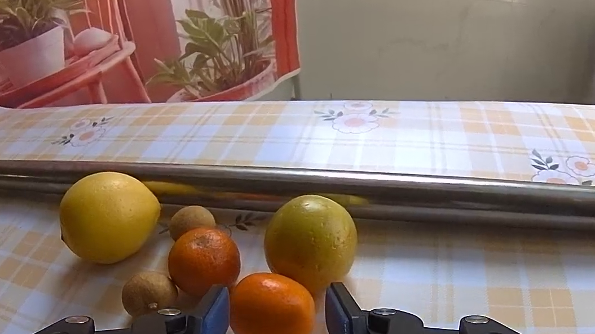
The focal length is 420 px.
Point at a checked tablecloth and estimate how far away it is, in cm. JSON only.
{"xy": [523, 308], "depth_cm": 17.8}
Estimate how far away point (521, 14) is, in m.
1.029
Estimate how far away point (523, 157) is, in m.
0.271
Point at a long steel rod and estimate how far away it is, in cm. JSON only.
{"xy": [297, 184], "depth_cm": 24.1}
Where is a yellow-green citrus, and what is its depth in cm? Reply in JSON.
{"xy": [311, 243], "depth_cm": 18.9}
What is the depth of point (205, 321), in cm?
9.9
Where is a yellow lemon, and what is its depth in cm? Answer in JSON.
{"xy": [109, 218], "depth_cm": 22.1}
